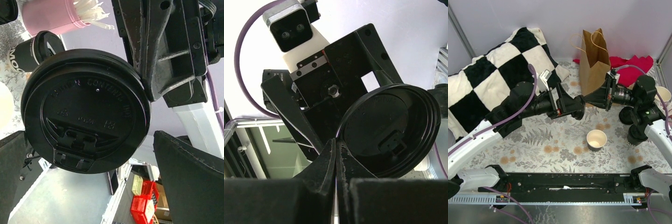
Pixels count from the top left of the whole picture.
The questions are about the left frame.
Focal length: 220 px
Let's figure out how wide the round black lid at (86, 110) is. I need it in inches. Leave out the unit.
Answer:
3.2
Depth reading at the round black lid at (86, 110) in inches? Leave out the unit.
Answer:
5.3
